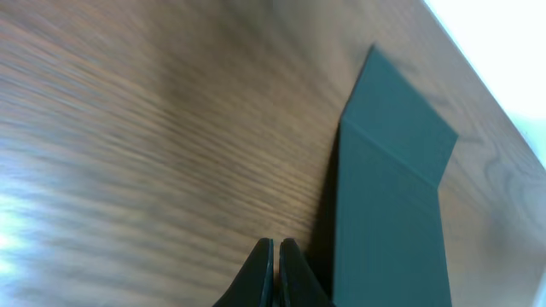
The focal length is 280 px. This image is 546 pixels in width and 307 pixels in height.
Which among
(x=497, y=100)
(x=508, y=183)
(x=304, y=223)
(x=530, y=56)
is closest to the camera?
(x=304, y=223)

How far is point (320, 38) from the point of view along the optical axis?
0.22 meters

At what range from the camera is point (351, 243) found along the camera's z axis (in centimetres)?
21.1

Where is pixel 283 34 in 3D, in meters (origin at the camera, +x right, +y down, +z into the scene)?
(0.006, -0.089, 0.206)

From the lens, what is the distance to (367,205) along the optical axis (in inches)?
9.50

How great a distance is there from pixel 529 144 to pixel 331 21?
1.677ft

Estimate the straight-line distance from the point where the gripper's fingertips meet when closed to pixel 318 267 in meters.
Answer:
0.19

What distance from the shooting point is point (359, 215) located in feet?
0.76

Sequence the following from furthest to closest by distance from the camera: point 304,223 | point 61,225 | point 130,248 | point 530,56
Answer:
1. point 530,56
2. point 304,223
3. point 130,248
4. point 61,225

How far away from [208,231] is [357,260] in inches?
4.50

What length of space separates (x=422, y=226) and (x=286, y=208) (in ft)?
0.55

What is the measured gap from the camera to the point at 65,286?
0.16m

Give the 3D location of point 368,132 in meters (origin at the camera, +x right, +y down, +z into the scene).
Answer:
(0.090, -0.021, 0.270)

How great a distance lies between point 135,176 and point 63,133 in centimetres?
4.3

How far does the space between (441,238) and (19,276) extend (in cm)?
37.6

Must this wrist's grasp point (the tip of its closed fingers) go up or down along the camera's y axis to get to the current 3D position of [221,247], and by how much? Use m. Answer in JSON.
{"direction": "down", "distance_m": 0.037}

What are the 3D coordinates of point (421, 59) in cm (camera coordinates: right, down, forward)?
(15.8, -10.2, 29.7)

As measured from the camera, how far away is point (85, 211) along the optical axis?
15.8 cm

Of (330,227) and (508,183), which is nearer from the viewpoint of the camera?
(330,227)

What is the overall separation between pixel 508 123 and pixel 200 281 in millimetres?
510

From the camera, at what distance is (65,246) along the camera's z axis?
15.6 cm

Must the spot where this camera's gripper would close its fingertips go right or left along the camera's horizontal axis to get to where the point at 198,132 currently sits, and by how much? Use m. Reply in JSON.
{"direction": "left", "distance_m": 0.050}

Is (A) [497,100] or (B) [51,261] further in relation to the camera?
(A) [497,100]

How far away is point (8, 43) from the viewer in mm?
131

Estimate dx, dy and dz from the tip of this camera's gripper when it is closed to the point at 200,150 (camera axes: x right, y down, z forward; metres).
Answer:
(-0.050, -0.036, 0.092)

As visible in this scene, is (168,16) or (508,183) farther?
(508,183)

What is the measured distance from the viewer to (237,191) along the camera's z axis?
207 mm
